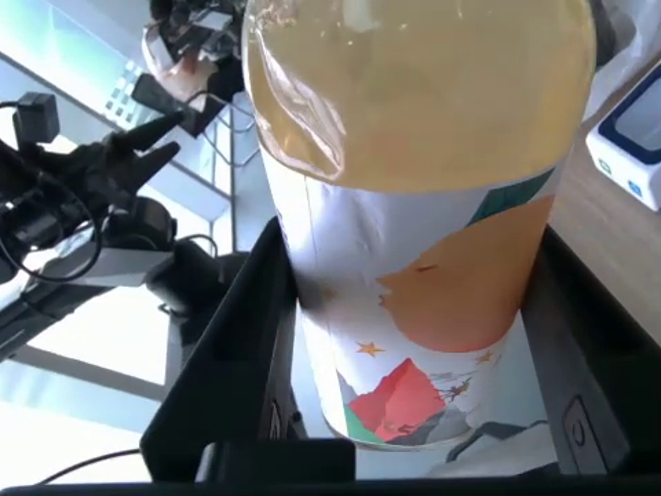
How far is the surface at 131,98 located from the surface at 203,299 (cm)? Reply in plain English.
The surface at 131,98 and the surface at 203,299 are 304.7cm apart.
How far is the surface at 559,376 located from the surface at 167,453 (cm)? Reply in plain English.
The surface at 559,376 and the surface at 167,453 are 7.9cm apart.
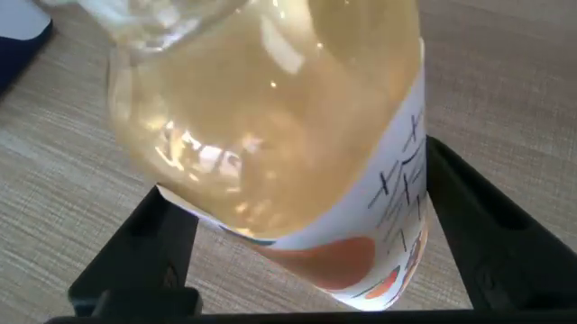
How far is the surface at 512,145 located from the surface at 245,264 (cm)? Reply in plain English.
The surface at 512,145 and the surface at 245,264 are 16.8cm apart.
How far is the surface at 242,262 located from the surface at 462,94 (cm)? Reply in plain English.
The surface at 242,262 and the surface at 462,94 are 16.9cm apart.
